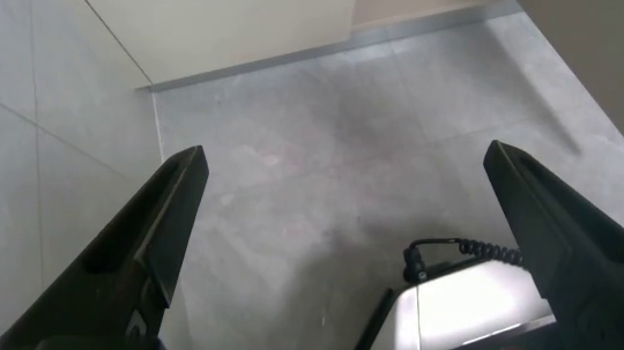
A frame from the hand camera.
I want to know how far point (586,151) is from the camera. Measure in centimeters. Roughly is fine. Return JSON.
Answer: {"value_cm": 79}
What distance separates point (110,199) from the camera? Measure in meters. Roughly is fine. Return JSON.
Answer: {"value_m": 0.52}
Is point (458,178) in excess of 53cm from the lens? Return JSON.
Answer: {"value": true}
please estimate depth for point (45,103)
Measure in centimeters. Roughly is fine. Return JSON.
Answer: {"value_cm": 41}
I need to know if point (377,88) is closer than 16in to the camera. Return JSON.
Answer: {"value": false}
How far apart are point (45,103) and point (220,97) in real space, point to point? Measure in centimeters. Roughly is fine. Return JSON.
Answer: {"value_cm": 43}
